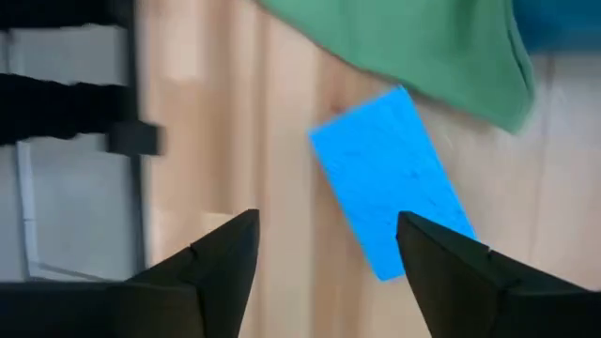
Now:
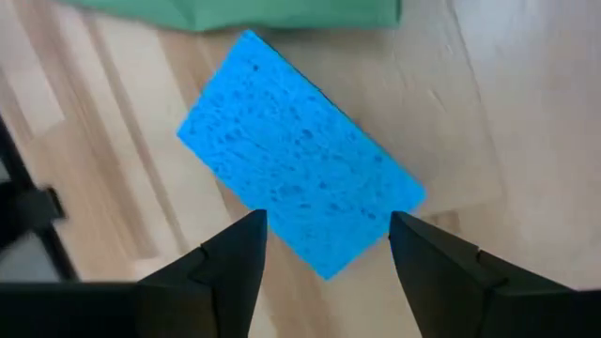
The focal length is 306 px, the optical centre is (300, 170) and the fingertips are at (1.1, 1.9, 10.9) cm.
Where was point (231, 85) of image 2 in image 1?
[371, 117]
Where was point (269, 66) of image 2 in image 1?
[408, 117]
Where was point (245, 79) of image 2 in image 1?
[384, 117]
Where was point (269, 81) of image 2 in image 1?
[403, 126]
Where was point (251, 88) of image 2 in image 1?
[385, 125]
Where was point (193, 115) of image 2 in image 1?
[329, 126]
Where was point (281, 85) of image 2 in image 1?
[410, 133]
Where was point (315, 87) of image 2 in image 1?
[432, 145]
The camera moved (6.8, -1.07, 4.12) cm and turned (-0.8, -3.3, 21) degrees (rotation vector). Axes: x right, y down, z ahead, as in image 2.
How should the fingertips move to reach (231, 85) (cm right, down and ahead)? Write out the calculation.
Match in image 1: (371, 117)
Lens distortion: small
Corrected for the turn = (371, 117) rotated by (0.8, 3.3, -21) degrees = (365, 86)
Shift in x = 365 - 231 = 134 px
Pixels from centre = 365 - 300 = 65 px
Depth = (focal length * move right - pixels from centre * move ahead) / shift = (306 * 6.8 - 65 * 4.12) / 134 = (2080.8 - 267.8) / 134 = 1813 / 134 = 13.5 cm
Right of the camera = (x - centre x) * depth / focal length = (231 - 300) * 13.5 / 306 = -3.0 cm
Down from the camera = (y - centre y) * depth / focal length = (85 - 170) * 13.5 / 306 = -3.8 cm
From the fingertips = (right, down, depth) - fingertips = (-3.0, -3.8, 13.5) - (1.1, 1.9, 10.9) = (-4.1, -5.7, 2.6) cm
Between the fingers? no
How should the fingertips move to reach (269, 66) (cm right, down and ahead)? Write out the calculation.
Match in image 1: (408, 117)
Lens distortion: small
Corrected for the turn = (408, 117) rotated by (0.8, 3.3, -21) degrees = (400, 72)
Shift in x = 400 - 269 = 131 px
Pixels from centre = 400 - 300 = 100 px
Depth = (focal length * move right - pixels from centre * move ahead) / shift = (306 * 6.8 - 100 * 4.12) / 131 = (2080.8 - 412) / 131 = 1668.8 / 131 = 12.7 cm
Right of the camera = (x - centre x) * depth / focal length = (269 - 300) * 12.7 / 306 = -1.3 cm
Down from the camera = (y - centre y) * depth / focal length = (66 - 170) * 12.7 / 306 = -4.3 cm
From the fingertips = (right, down, depth) - fingertips = (-1.3, -4.3, 12.7) - (1.1, 1.9, 10.9) = (-2.4, -6.2, 1.8) cm
Between the fingers? no
